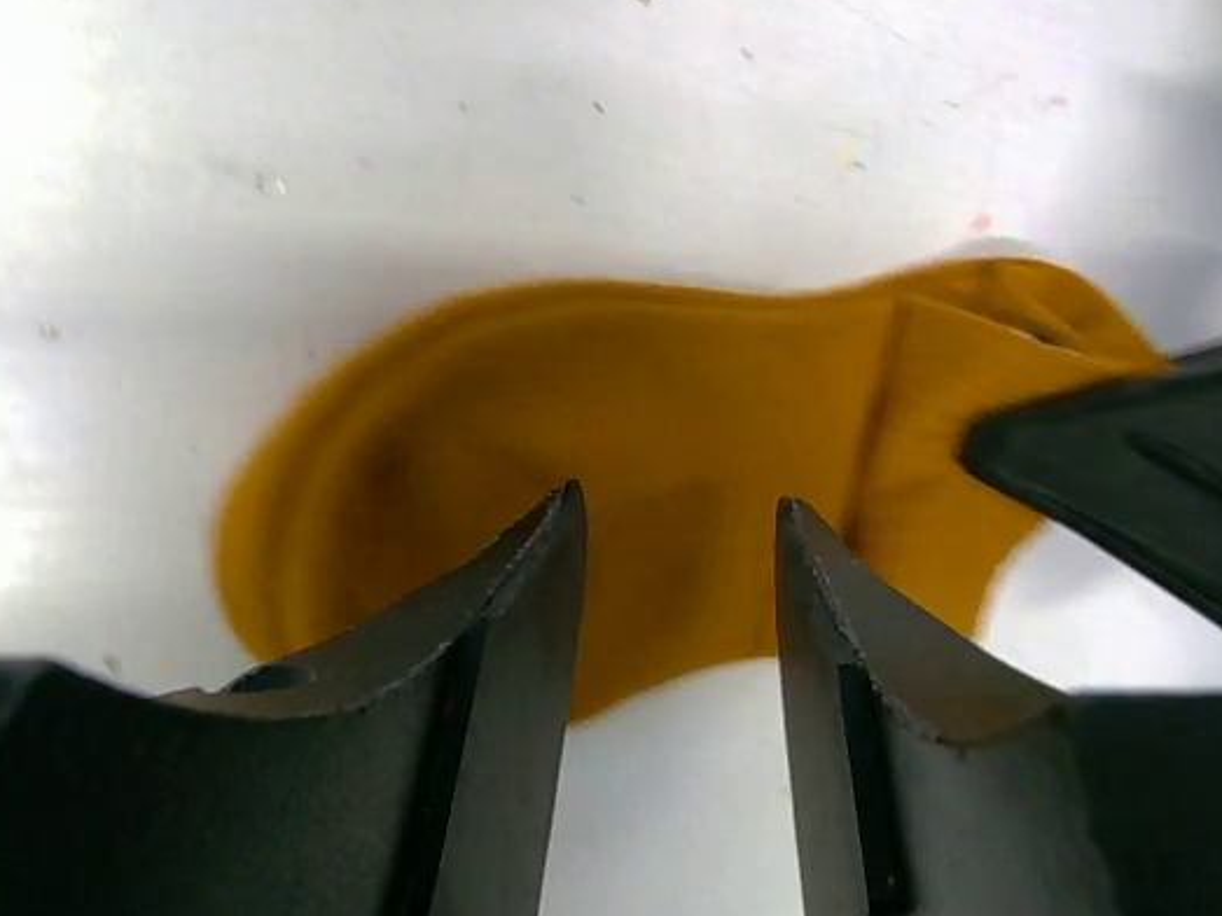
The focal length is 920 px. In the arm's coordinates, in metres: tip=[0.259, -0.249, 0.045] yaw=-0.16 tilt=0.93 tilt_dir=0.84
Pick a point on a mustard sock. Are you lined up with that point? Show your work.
Mustard sock: at (697, 405)
Going straight down, the gripper lands at: (584, 476)
Gap right in the image ≈ 0.024 m
Gap up in the image ≈ 0.013 m
Image right, in the arm's axes = (cos(yaw), sin(yaw)) = (cos(-0.16), sin(-0.16)) = (0.987, -0.159)
Image up, in the arm's axes = (-sin(yaw), cos(yaw)) = (0.159, 0.987)
Move = gap right × image right + gap up × image up = 0.024 × (0.987, -0.159) + 0.013 × (0.159, 0.987) = (0.026, 0.009) m
Goal = tip + move = (0.259, -0.249) + (0.026, 0.009) = (0.285, -0.240) m
Distance to move = √(0.026² + 0.009²) = 0.028 m
Lined up (within 0.02 m)? 0.028 ≥ 0.02, so no
